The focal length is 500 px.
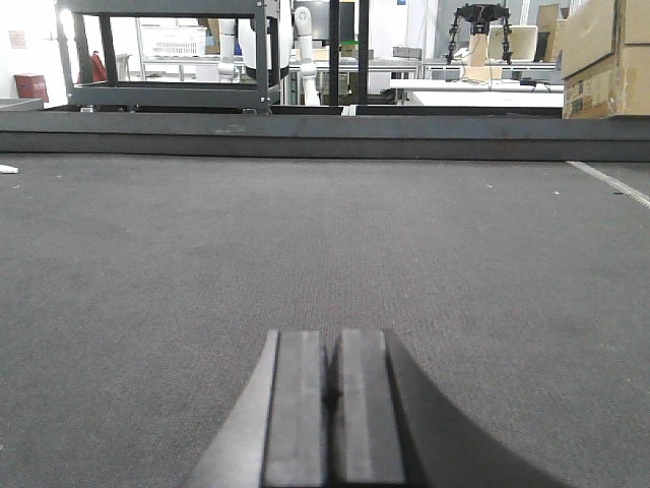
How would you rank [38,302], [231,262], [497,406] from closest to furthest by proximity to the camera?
1. [497,406]
2. [38,302]
3. [231,262]

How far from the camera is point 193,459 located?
0.290m

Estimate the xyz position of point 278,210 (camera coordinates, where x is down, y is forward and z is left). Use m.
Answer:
(-0.022, 0.681, 0.062)

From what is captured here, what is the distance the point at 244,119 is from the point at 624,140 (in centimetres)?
68.4

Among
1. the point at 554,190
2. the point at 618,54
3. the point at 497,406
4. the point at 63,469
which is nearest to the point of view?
the point at 63,469

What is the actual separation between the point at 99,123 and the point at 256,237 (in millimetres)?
547

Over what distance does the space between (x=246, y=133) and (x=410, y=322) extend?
63.0cm

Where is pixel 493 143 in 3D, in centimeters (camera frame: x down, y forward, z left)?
(-15.2, 91.8, -30.7)

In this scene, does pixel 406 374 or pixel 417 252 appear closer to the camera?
pixel 406 374

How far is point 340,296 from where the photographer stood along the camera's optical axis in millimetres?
457

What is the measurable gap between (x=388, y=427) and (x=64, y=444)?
0.924ft

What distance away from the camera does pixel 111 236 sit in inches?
23.40

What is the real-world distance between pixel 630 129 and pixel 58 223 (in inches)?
36.21

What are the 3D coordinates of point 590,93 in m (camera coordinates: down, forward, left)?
(-0.253, 0.954, -0.501)

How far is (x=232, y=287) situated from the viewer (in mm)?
474

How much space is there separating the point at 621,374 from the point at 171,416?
0.304 m

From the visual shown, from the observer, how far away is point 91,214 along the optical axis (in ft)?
2.180

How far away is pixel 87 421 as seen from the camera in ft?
1.018

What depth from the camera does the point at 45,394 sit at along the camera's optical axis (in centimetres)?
33.3

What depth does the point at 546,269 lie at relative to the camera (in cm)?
50.7

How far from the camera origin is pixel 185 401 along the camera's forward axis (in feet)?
1.072

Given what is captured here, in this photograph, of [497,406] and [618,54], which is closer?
[497,406]

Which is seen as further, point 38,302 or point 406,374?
point 38,302
